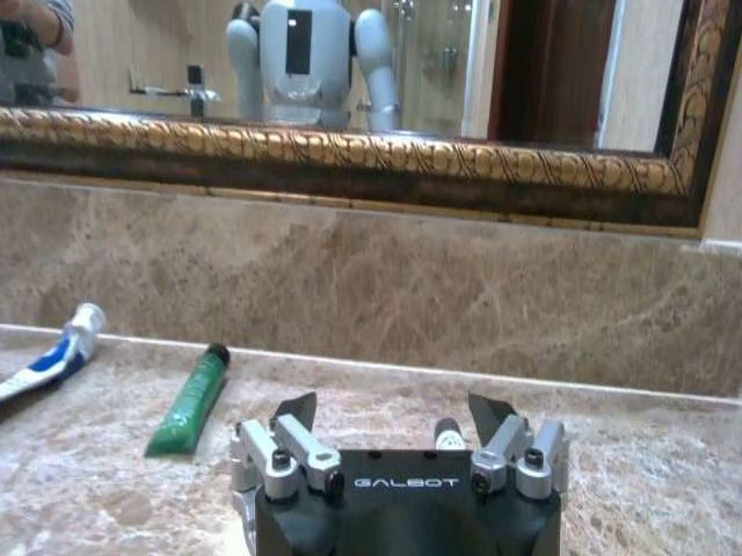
The breadth of the green tube at x=176, y=437 is about 2.6 cm.
Along the camera's viewing axis, the green tube at x=176, y=437 is 27.4 cm out.
